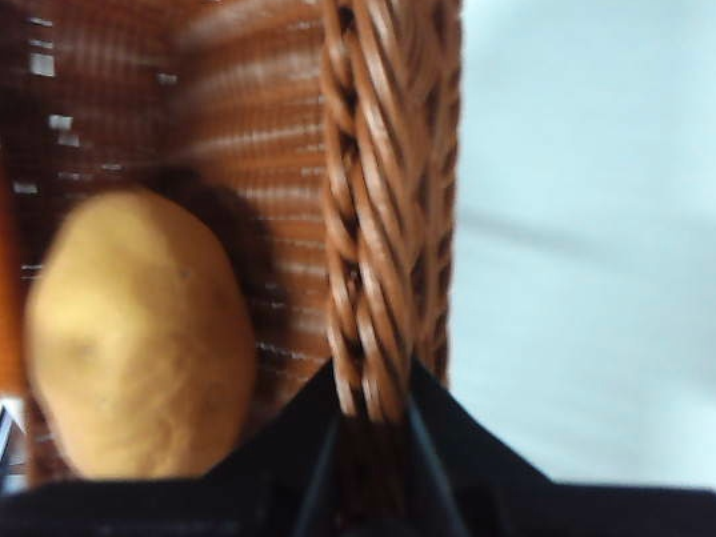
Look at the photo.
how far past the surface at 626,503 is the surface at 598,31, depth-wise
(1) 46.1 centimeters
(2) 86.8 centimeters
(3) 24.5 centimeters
(3) 24.5 centimeters
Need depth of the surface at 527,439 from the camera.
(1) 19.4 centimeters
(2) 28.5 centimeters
(2) 28.5 centimeters
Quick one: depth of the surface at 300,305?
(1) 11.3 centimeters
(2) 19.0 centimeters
(2) 19.0 centimeters
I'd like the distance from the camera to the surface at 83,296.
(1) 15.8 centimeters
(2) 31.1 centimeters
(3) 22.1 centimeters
(1) 15.8 centimeters
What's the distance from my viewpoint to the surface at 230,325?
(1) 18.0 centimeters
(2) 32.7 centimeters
(1) 18.0 centimeters
